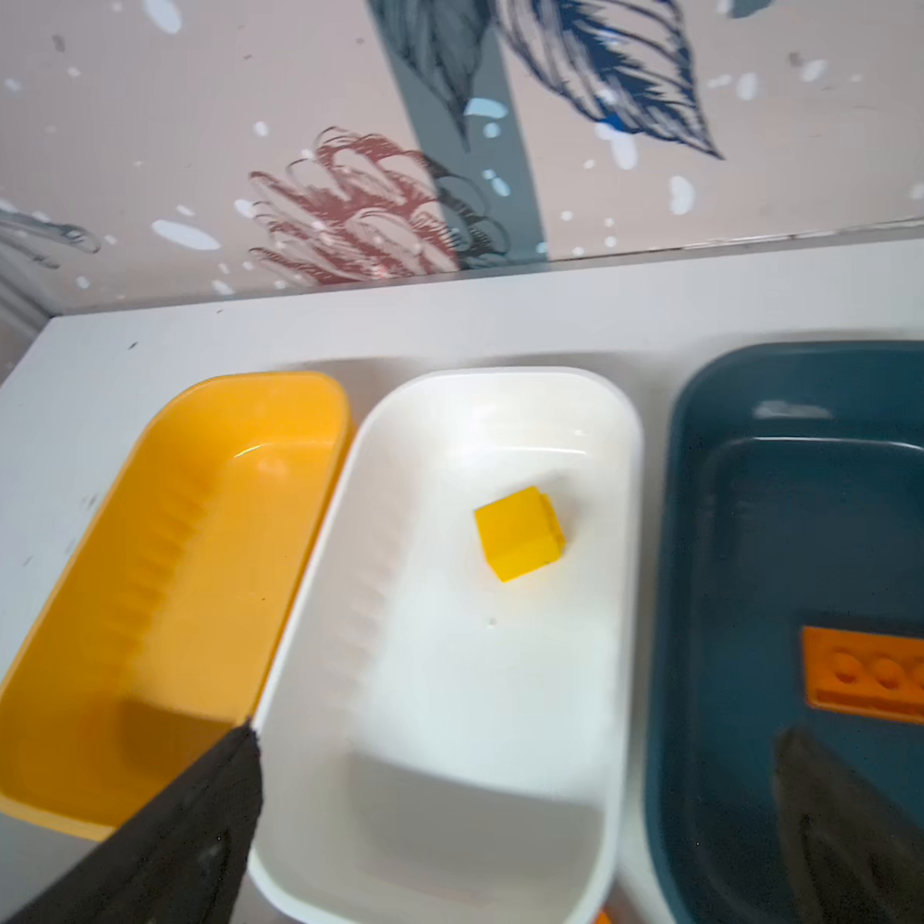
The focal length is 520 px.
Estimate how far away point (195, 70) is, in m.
0.394
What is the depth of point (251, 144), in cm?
43.4
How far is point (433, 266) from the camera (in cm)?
49.7
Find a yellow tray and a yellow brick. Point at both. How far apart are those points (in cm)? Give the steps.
Yellow tray: at (142, 662), depth ≈ 33.7 cm
Yellow brick: at (522, 537), depth ≈ 28.0 cm
Offset in the image plane ≈ 26.1 cm
Depth offset = 33.7 − 28.0 = 5.7 cm
Straight-line distance = √(offset in the image plane² + depth offset²) = √(26.1² + 5.7²) = 26.7 cm
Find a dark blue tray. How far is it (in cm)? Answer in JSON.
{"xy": [892, 486], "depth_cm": 27.3}
